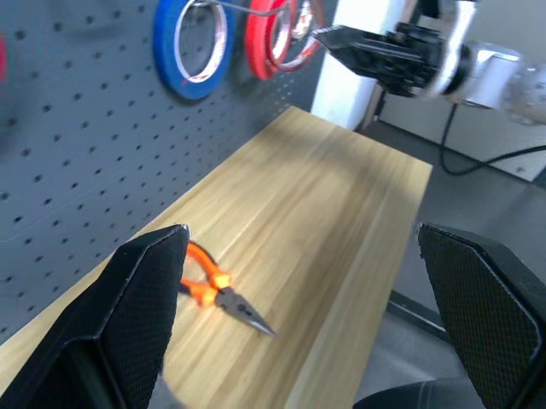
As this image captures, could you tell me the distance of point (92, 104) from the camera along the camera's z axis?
0.260 meters

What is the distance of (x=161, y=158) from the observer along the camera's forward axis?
369 mm

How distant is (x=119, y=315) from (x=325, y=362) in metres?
0.293

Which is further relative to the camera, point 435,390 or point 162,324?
point 435,390

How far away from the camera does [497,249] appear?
76 millimetres

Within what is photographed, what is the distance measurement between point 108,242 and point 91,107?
0.496 feet

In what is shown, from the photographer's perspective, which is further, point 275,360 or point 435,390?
point 435,390

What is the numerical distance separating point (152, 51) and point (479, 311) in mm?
304

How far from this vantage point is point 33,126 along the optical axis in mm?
227

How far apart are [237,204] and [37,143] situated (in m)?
0.243

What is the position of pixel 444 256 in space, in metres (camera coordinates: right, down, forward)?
(0.046, 0.014, 0.089)

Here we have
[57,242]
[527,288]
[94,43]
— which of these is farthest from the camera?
[57,242]

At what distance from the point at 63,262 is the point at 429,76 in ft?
1.300

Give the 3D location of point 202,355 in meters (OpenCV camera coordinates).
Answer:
(-0.063, 0.138, 0.304)

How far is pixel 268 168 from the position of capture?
50.4cm

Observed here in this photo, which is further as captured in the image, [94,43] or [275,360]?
[275,360]

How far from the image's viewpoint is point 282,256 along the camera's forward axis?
0.394 meters

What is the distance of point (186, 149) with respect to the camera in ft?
1.318

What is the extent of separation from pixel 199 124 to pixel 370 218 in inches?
10.09

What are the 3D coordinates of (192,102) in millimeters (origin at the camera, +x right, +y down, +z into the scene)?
(-87, -113, 369)

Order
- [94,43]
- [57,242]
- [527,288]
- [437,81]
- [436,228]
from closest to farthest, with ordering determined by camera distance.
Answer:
[527,288], [436,228], [94,43], [57,242], [437,81]

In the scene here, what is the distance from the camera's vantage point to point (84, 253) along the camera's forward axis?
0.330 meters

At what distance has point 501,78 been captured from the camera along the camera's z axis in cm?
32.5
